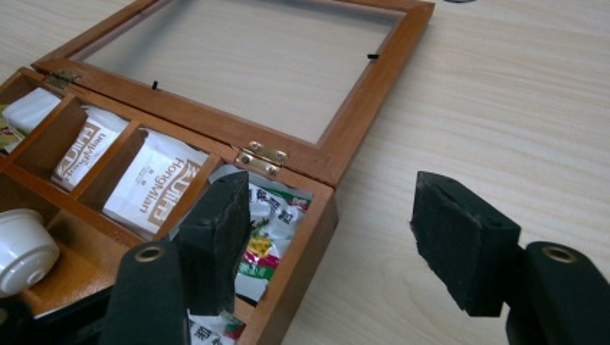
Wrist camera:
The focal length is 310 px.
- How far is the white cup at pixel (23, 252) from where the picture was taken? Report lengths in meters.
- Its depth is about 0.180 meters.
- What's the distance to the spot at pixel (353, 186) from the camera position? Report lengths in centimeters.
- Depth: 20.7 centimeters.
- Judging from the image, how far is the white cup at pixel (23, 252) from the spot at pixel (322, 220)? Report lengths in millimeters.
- That's roughly 175 millimeters.
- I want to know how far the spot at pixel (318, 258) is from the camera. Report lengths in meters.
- It's about 0.176 meters away.
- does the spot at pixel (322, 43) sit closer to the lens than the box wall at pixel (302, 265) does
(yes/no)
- No
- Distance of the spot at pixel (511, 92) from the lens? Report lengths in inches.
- Approximately 8.7 inches.
